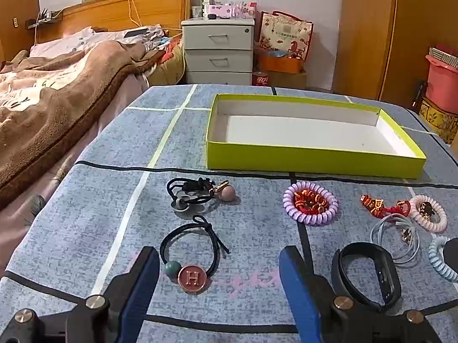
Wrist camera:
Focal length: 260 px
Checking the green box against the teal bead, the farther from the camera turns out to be the green box.
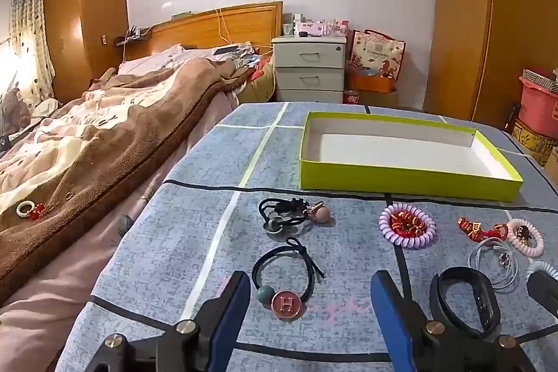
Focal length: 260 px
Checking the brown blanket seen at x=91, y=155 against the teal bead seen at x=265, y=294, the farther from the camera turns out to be the brown blanket.
